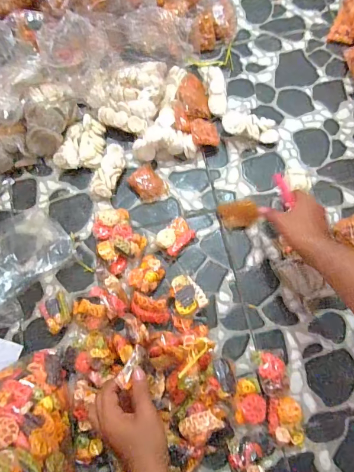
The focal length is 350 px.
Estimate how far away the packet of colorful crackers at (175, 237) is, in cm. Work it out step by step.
Edge pixels: (160, 249), (187, 222)
Real size ≈ 7.1 cm
Size in pixels = sqrt((187 - 160)^2 + (249 - 222)^2) = 38 px
Depth = focal length * real size / size in pixels = 350 * 7.1 / 38 = 65.4 cm
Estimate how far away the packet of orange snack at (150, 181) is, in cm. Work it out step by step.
Edge pixels: (135, 169), (160, 199)
Real size ≈ 7.7 cm
Size in pixels = sqrt((160 - 135)^2 + (199 - 169)^2) = 39 px
Depth = focal length * real size / size in pixels = 350 * 7.7 / 39 = 69.1 cm
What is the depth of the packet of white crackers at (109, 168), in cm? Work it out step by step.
Edge pixels: (120, 145), (96, 198)
Real size ≈ 11.6 cm
Size in pixels = sqrt((120 - 96)^2 + (198 - 145)^2) = 58 px
Depth = focal length * real size / size in pixels = 350 * 11.6 / 58 = 70.0 cm
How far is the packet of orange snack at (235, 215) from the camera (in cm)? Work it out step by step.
Edge pixels: (218, 213), (259, 213)
Real size ≈ 8.1 cm
Size in pixels = 259 - 218 = 41 px
Depth = focal length * real size / size in pixels = 350 * 8.1 / 41 = 69.1 cm
